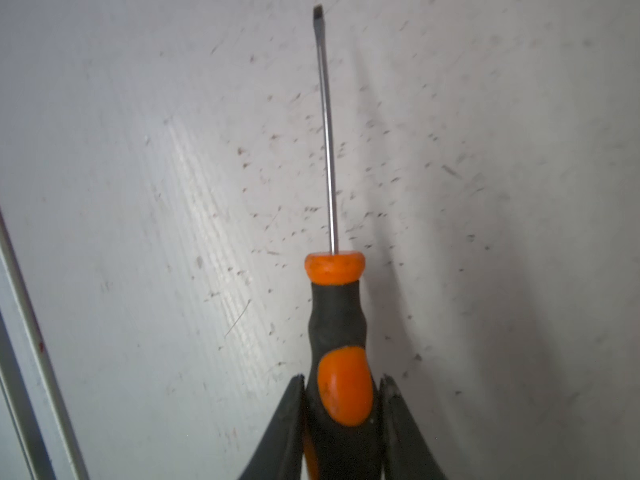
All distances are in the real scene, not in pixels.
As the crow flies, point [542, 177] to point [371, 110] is 3.6 inches.
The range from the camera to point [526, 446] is 4.9 inches.
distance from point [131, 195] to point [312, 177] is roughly 3.4 inches
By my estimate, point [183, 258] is 5.2 inches from the camera.
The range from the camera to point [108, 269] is 5.3 inches.
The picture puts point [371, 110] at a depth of 5.1 inches.
